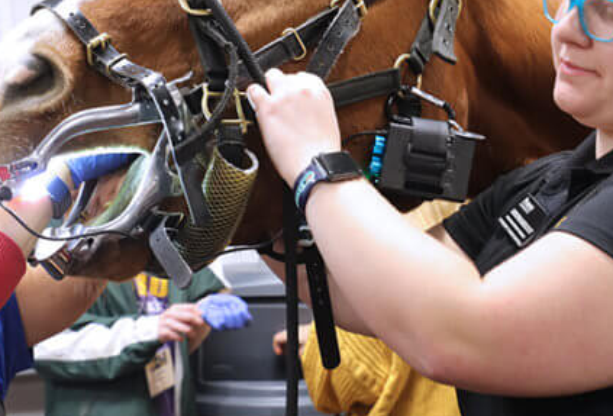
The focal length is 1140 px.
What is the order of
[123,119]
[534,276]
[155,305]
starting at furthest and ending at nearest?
1. [155,305]
2. [123,119]
3. [534,276]

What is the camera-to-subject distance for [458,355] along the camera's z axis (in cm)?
94

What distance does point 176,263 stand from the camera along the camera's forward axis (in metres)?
1.21

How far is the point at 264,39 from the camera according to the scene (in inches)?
51.3

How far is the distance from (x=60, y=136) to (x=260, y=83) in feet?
0.70

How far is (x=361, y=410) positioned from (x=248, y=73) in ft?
4.13

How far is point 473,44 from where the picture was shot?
147 cm

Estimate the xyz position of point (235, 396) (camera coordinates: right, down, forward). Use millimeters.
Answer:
(-192, 514, 3078)

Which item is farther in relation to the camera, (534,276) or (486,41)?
(486,41)

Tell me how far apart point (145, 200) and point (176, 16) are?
0.22 metres

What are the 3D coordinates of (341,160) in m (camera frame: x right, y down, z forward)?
(0.03, -0.04, 1.02)

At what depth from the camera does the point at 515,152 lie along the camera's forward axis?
1.54m

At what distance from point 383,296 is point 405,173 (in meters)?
0.36

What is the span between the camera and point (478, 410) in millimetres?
1136

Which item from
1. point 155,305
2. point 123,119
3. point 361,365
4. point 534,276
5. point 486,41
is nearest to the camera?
point 534,276

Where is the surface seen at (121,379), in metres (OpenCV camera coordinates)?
(-0.49, 0.45, 2.97)

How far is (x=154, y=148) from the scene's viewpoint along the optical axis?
120 cm

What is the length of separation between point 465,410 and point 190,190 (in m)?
0.36

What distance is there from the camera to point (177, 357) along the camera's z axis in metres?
3.06

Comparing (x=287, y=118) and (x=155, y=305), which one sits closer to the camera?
(x=287, y=118)

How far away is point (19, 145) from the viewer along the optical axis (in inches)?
45.9

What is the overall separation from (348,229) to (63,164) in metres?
0.37

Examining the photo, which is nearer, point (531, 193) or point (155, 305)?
point (531, 193)
